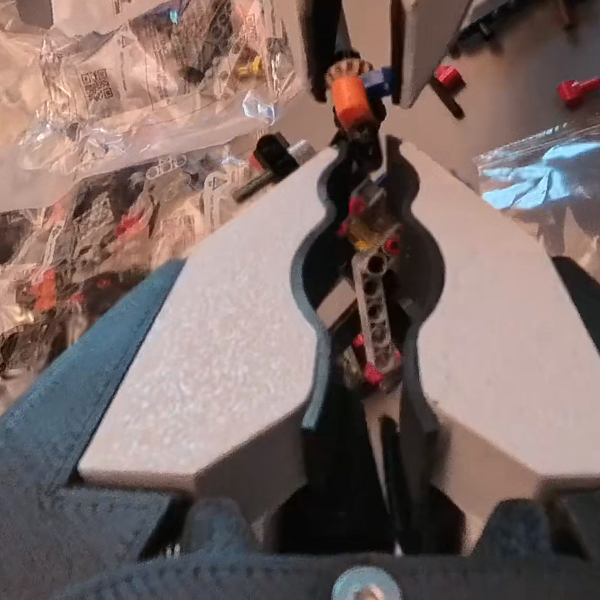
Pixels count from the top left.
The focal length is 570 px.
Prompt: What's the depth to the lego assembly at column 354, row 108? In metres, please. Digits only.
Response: 0.123

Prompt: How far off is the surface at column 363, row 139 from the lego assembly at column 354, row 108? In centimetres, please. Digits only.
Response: 0.9

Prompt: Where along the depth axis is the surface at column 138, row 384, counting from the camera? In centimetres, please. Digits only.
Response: 7.9

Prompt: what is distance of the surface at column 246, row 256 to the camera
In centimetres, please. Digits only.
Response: 9.7

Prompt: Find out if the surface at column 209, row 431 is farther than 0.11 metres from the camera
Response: No

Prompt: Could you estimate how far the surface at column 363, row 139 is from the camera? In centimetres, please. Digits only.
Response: 13.0

